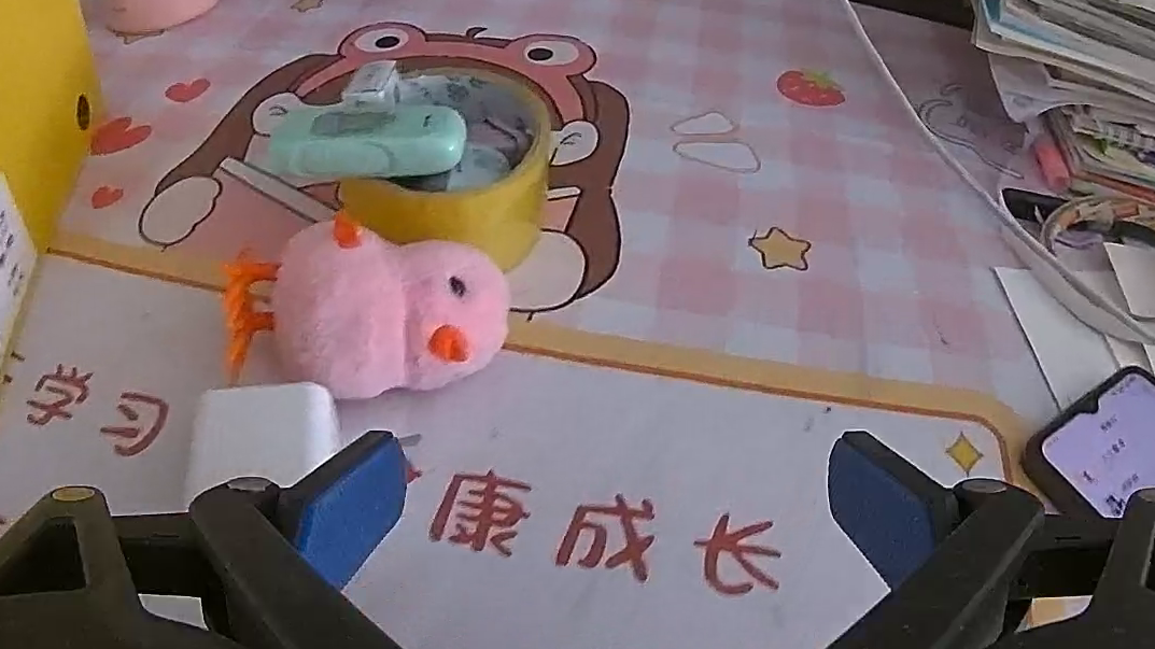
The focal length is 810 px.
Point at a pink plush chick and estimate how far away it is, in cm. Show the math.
Position in the image: (369, 316)
Edge pixels: (344, 399), (383, 239)
Size in the image = sqrt((383 - 344)**2 + (399 - 239)**2) = 165 px
True size ~ 4.8 cm
Depth = focal length * true size / size in the image = 810 * 4.8 / 165 = 23.6 cm
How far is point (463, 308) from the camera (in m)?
0.231
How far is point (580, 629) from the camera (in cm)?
19.5
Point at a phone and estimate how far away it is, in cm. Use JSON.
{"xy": [1128, 438], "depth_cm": 23.5}
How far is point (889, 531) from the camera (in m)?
0.105
